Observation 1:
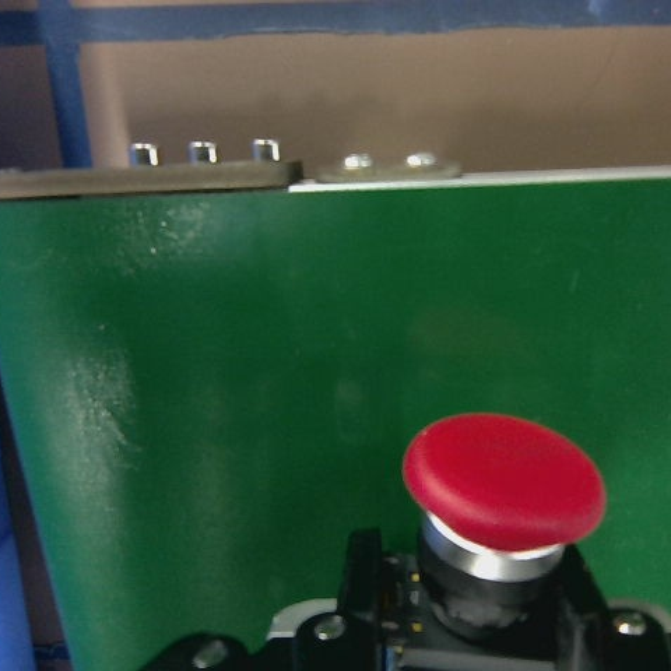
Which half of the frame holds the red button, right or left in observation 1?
right
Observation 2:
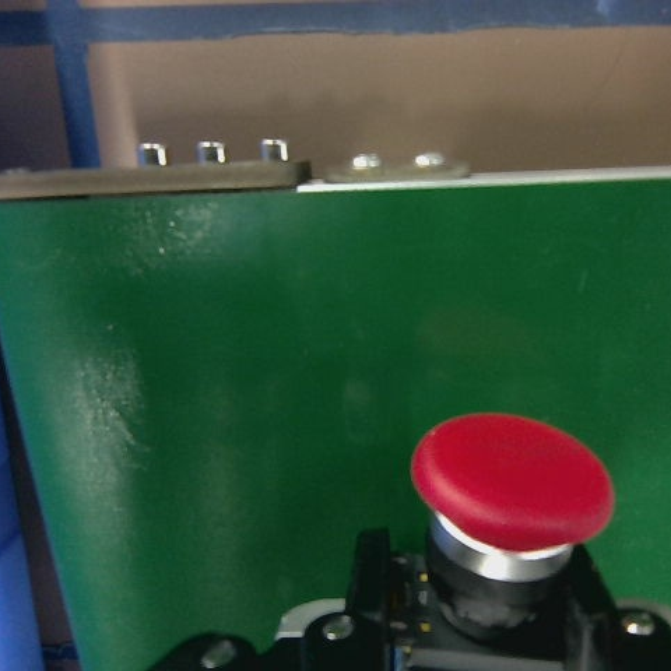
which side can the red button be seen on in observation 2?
right
